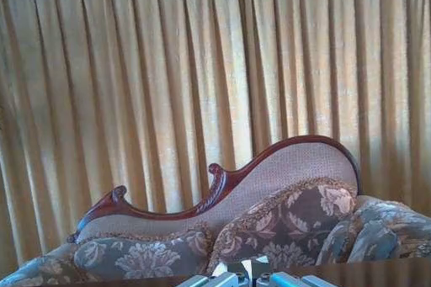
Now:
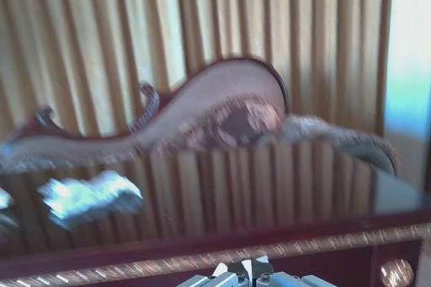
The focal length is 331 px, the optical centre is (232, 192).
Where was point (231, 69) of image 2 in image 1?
[299, 147]
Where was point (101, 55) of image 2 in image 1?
[173, 135]
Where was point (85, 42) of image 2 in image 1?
[159, 124]
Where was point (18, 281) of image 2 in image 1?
out of view
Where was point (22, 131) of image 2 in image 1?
[97, 208]
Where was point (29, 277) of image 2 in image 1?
out of view
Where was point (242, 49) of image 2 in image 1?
[309, 127]
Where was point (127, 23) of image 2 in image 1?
[198, 106]
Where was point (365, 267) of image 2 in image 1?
out of view
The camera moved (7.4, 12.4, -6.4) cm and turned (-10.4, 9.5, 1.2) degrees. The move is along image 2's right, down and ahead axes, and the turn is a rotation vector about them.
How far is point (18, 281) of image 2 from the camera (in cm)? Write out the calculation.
In image 1: out of view, so can't triangulate
Depth by eye ≈ 37.2 cm
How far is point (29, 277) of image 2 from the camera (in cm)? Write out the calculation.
In image 1: out of view, so can't triangulate
Depth by eye ≈ 37.2 cm
